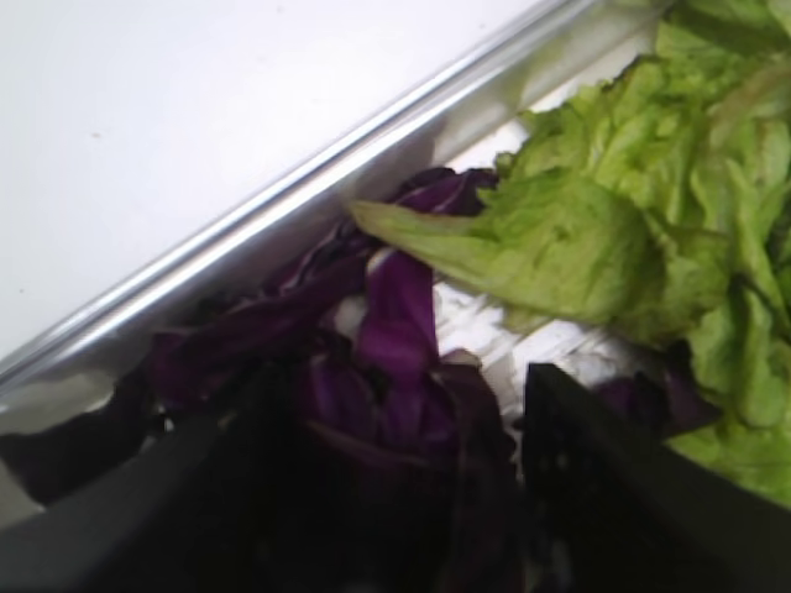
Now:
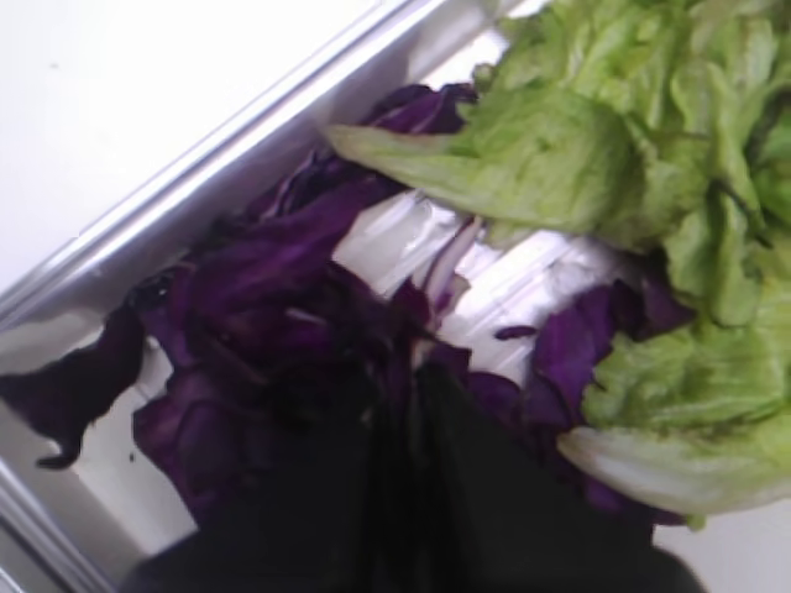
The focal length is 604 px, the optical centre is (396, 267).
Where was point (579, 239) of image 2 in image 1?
[595, 330]
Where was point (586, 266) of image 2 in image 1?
[606, 356]
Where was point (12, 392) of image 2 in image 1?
[13, 453]
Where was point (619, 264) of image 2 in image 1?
[640, 357]
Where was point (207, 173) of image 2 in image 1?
[230, 242]
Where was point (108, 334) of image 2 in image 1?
[116, 398]
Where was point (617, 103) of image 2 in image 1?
[636, 195]
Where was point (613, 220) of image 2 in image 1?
[634, 309]
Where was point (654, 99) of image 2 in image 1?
[674, 192]
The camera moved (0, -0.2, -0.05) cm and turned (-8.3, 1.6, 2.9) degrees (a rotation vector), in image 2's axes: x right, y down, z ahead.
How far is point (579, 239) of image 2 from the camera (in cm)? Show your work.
Match in image 1: (595, 330)
Lens distortion: small
Corrected for the turn = (595, 330) rotated by (8.3, -1.6, -2.9) degrees = (577, 233)
Shift in y = 233 - 239 = -6 px, too small to triangulate
Depth by eye ≈ 14.3 cm
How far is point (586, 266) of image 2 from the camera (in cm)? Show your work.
Match in image 1: (606, 356)
Lens distortion: small
Corrected for the turn = (606, 356) rotated by (8.3, -1.6, -2.9) degrees = (587, 257)
Shift in y = 257 - 266 = -9 px, too small to triangulate
Depth by eye ≈ 14.3 cm
